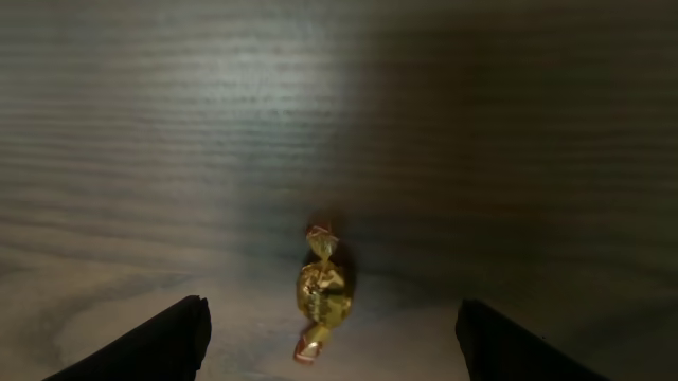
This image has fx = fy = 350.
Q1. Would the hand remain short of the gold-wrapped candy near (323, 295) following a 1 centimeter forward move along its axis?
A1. Yes

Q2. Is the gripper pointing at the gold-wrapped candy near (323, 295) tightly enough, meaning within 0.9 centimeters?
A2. No

